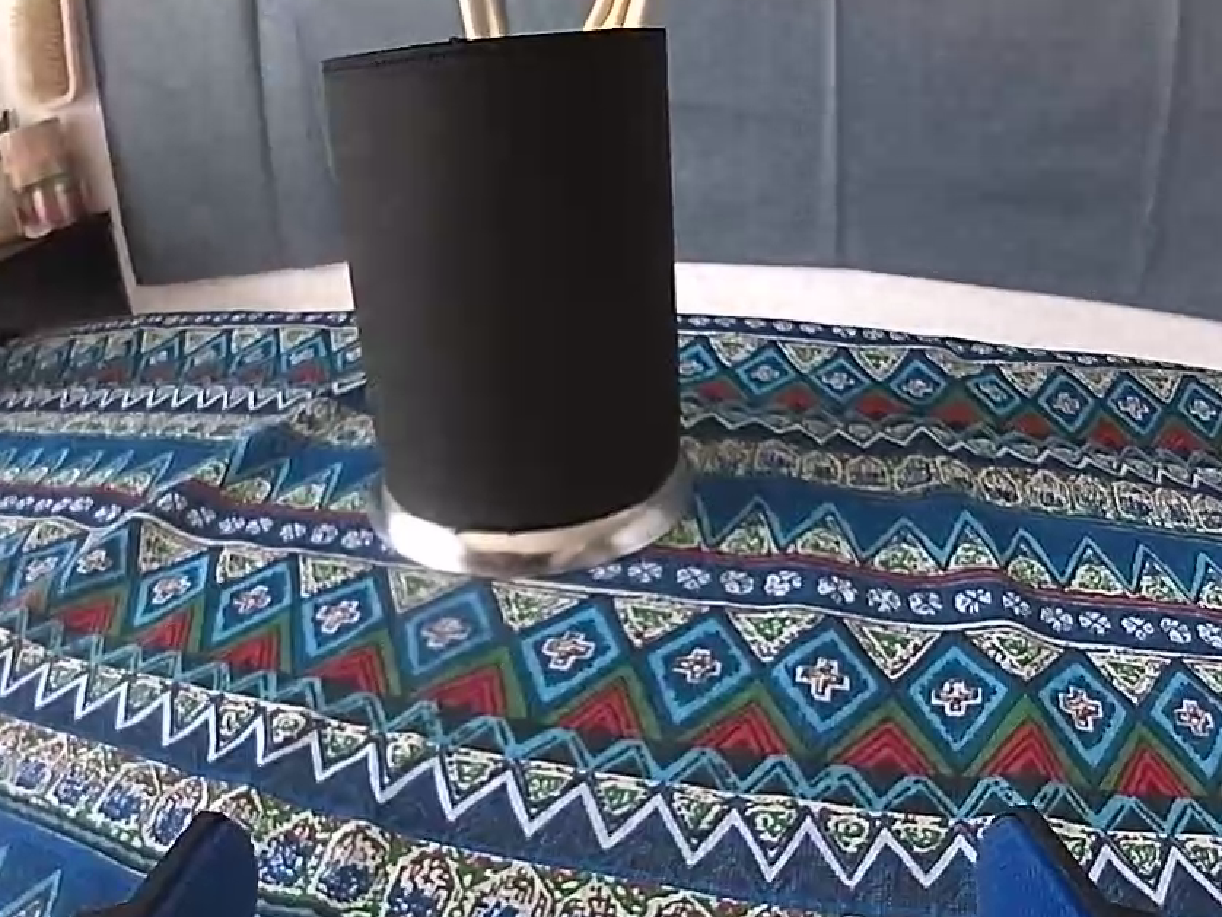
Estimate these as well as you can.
object width the tall black cylindrical cup: 10.0 centimetres
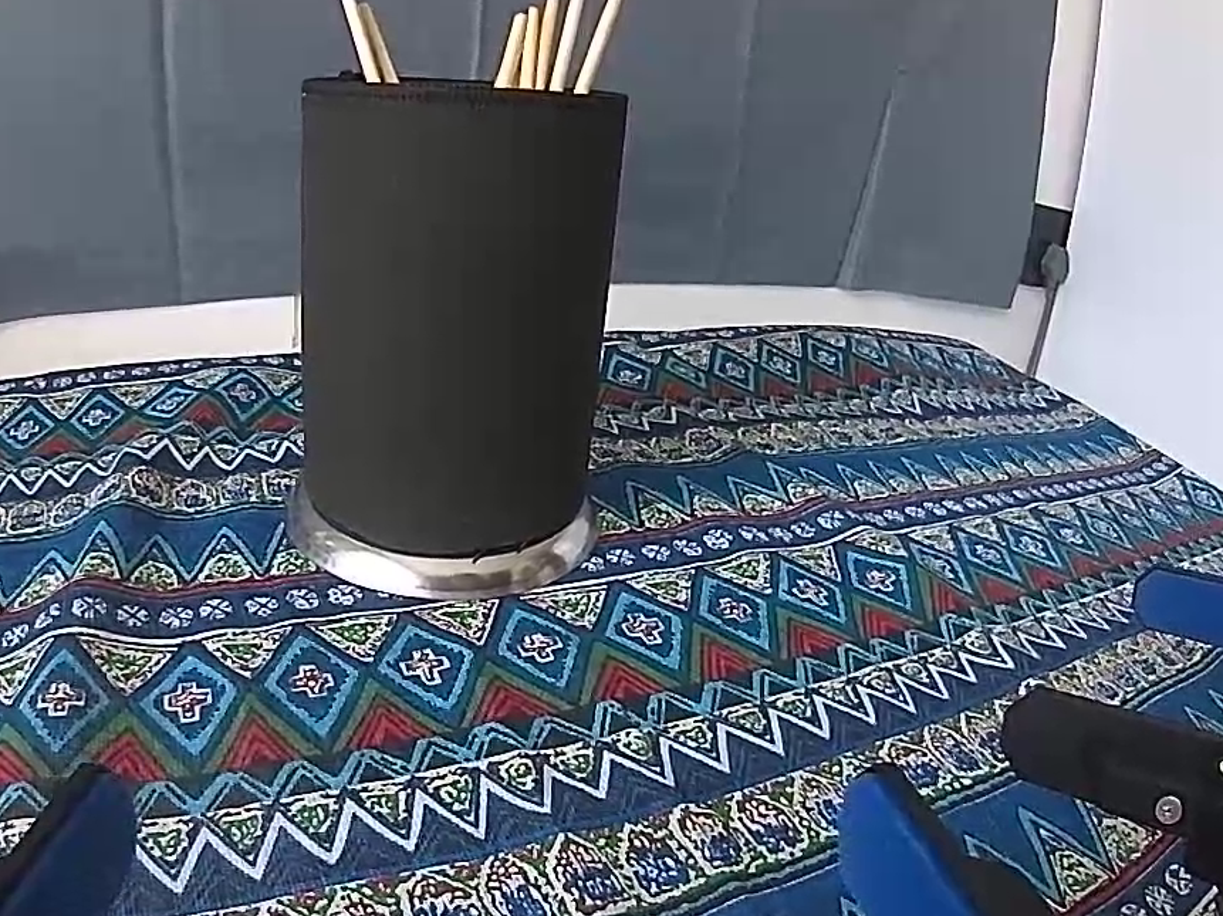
object width the black cylindrical holder: 9.9 centimetres
